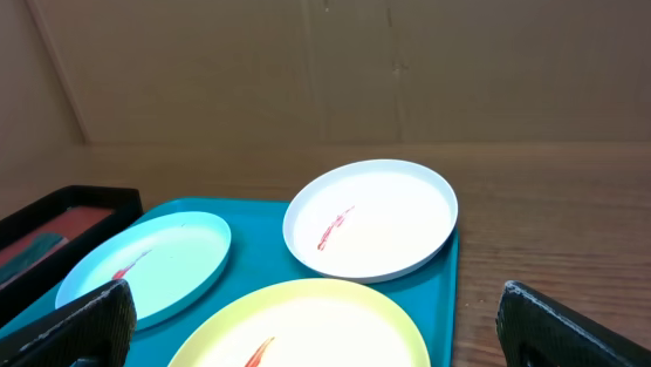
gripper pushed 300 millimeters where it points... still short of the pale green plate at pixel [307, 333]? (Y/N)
N.

